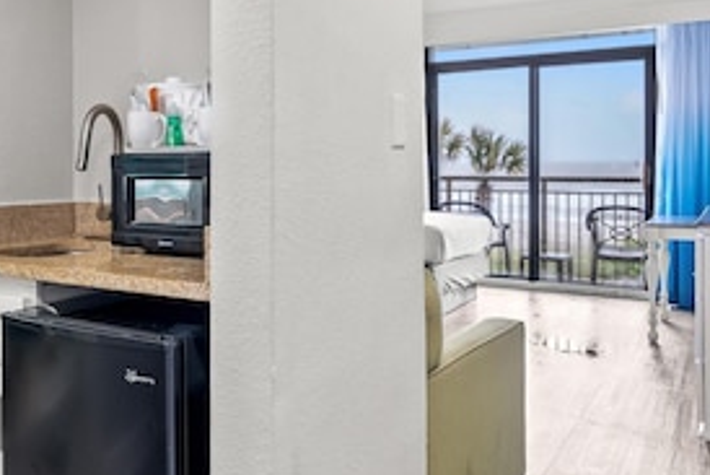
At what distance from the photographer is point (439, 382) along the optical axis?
2.44 meters

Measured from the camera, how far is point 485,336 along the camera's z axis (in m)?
2.84

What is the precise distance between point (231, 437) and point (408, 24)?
1.12 meters

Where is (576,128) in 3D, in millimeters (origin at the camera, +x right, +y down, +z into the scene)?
(1918, -1012, 7881)

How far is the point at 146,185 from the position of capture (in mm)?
2200

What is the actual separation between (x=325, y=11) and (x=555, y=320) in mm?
5081

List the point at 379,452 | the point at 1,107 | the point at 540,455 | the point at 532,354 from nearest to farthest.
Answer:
the point at 379,452 → the point at 1,107 → the point at 540,455 → the point at 532,354

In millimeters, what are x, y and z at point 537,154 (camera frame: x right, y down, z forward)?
(1598, -788, 7951)

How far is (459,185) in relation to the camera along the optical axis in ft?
27.5

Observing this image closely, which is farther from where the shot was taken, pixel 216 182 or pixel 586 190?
pixel 586 190

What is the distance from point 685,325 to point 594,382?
6.58 feet

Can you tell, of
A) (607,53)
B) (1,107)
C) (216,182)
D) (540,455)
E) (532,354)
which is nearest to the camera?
(216,182)

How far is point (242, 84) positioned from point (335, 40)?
299mm

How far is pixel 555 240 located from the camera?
26.5 feet

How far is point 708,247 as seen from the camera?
12.5 ft

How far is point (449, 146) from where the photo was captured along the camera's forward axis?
27.5 ft

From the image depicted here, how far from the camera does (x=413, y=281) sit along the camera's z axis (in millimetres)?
2223

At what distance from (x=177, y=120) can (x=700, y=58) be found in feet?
18.5

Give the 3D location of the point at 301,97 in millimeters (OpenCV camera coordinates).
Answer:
(-105, -271, 1571)

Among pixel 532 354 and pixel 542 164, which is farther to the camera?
pixel 542 164

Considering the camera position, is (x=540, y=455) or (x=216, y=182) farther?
(x=540, y=455)

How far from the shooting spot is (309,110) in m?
1.60

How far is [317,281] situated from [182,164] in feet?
2.14
